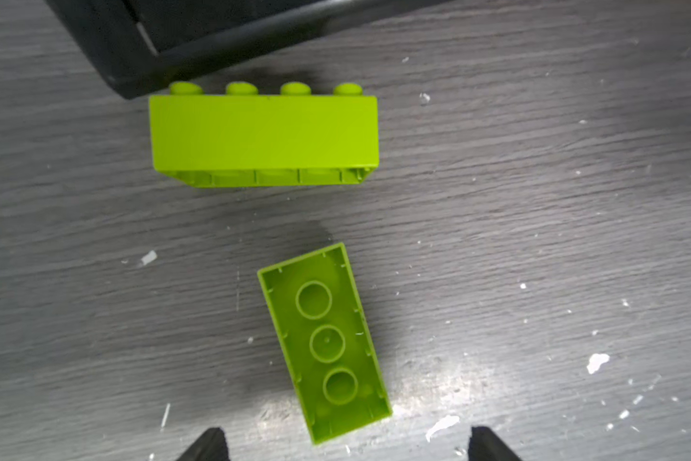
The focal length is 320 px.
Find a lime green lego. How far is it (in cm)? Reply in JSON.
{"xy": [308, 285], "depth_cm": 11.6}
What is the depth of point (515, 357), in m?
0.140
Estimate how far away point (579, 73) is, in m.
0.133
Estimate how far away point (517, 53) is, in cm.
12.9
